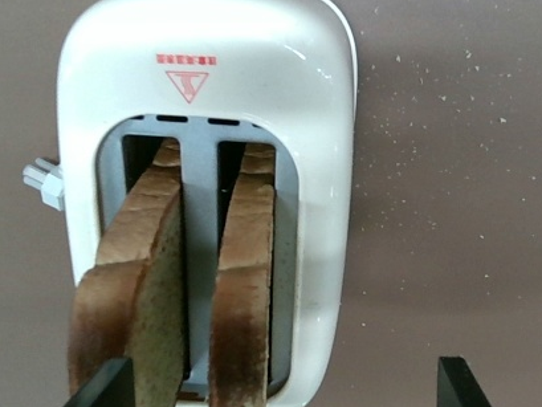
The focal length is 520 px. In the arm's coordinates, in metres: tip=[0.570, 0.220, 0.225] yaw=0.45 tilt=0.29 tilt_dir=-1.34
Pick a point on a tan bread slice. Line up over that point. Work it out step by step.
Tan bread slice: pixel (243, 281)
Spot straight below the gripper: (305, 256)
Error right in the picture ~ -0.016 m
Error up in the picture ~ 0.021 m, after correcting for the viewing angle (in raw pixels, the point is below the landing spot)
Picture right, in the arm's axes = (cos(yaw), sin(yaw)) = (cos(0.45), sin(0.45)) = (0.900, 0.435)
Picture up, in the arm's axes = (-sin(yaw), cos(yaw)) = (-0.435, 0.900)
Move = error right * picture right + error up * picture up = -0.016 * (0.900, 0.435) + 0.021 * (-0.435, 0.900) = (-0.024, 0.012) m
Target = tip + move = (0.570, 0.220) + (-0.024, 0.012) = (0.546, 0.232) m
Distance to move = sqrt((-0.024)**2 + 0.012**2) = 0.027 m
Lined up before the move (within 0.02 m)? 0.027 >= 0.02, so no
